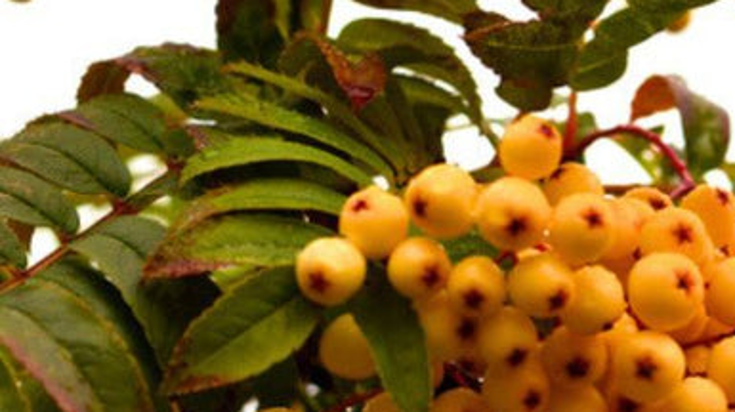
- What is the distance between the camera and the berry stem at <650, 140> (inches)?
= 15.3
